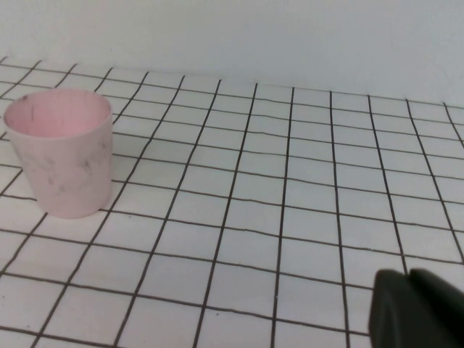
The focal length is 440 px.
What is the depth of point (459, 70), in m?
0.536
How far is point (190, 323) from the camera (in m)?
0.289
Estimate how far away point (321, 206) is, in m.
0.392
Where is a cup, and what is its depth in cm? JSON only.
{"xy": [62, 152], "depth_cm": 30.4}
